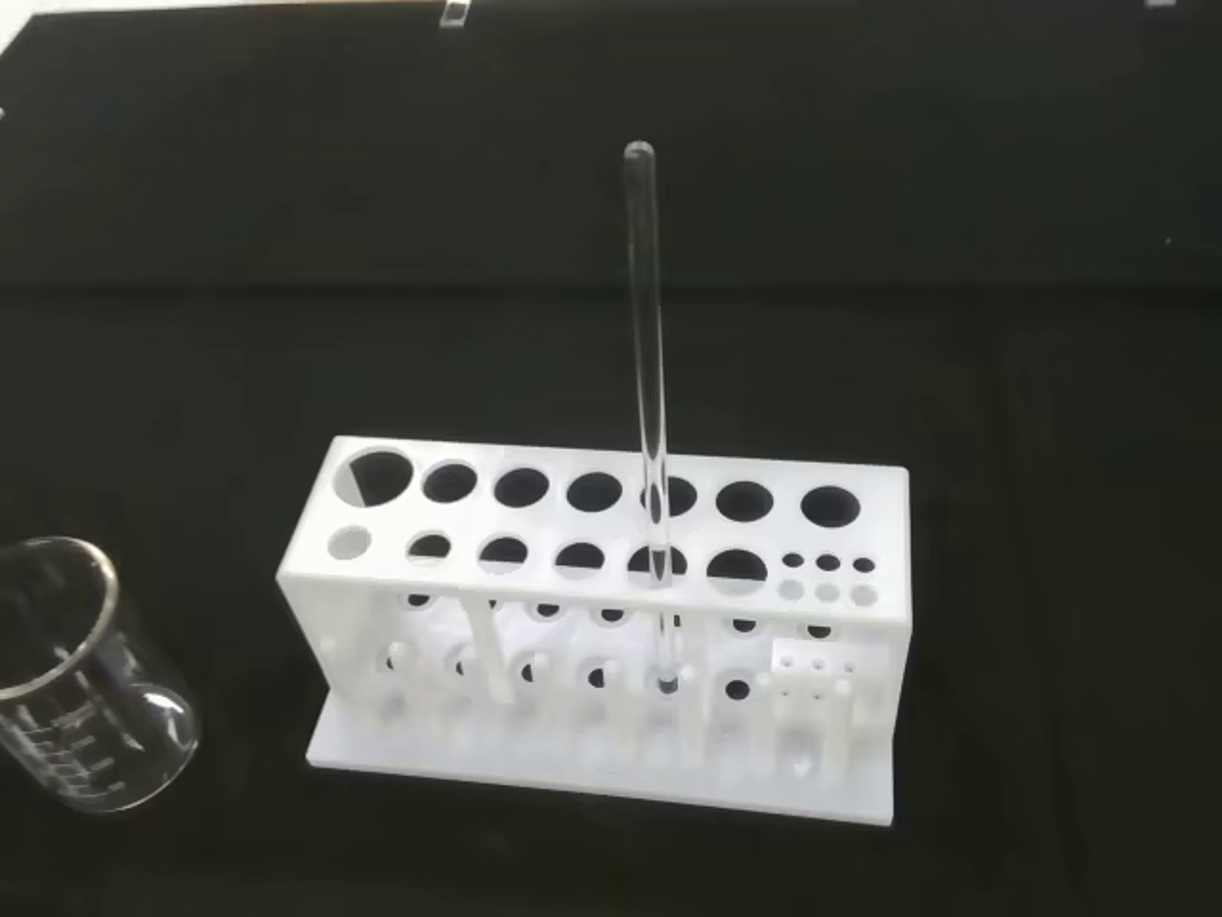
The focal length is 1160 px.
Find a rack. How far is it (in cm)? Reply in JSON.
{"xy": [611, 631], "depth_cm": 49.8}
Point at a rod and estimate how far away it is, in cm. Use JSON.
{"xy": [650, 383], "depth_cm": 36.5}
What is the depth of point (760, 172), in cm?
72.1
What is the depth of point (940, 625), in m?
0.496
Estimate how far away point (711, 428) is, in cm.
58.2
